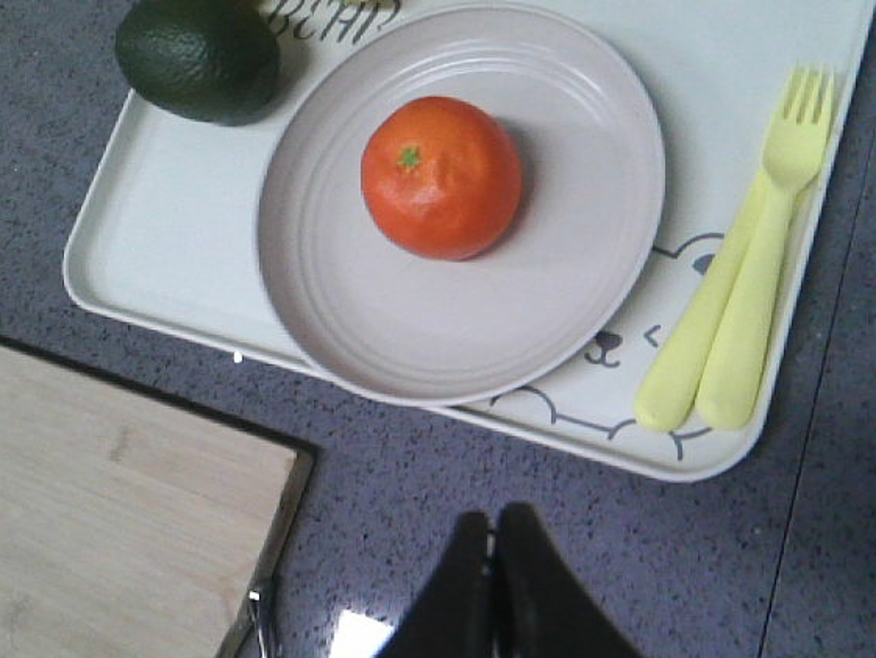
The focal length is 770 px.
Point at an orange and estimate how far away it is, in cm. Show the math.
Pixel: (439, 164)
Edge pixels: (441, 97), (441, 258)
Size in the image = 258 - 97 = 161 px
True size ≈ 6.7 cm
Depth = focal length · true size / size in the image = 770 · 6.7 / 161 = 32.0 cm
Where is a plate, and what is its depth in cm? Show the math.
Pixel: (408, 329)
Edge pixels: (289, 334), (635, 74)
Size in the image = √((635 - 289)² + (334 - 74)²) = 433 px
True size ≈ 19.8 cm
Depth = focal length · true size / size in the image = 770 · 19.8 / 433 = 35.2 cm
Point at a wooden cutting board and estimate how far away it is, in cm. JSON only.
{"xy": [138, 504], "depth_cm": 37.3}
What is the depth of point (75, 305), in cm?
43.3
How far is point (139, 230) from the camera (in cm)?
43.1
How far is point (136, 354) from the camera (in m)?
0.413
